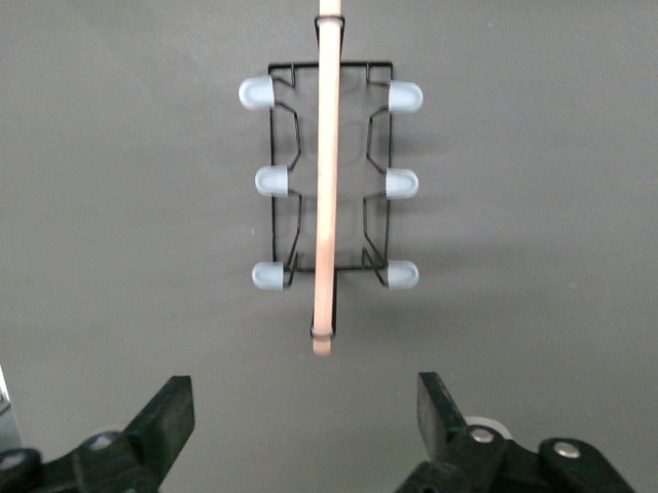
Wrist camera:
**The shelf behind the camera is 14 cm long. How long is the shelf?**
The shelf is 14 cm long.

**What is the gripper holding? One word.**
Nothing

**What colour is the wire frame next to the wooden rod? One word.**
Black

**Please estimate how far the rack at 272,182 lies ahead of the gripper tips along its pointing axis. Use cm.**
14.2 cm.

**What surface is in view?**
A plain grey surface

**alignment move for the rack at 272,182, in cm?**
Left: 3.4 cm; up: 10.1 cm.

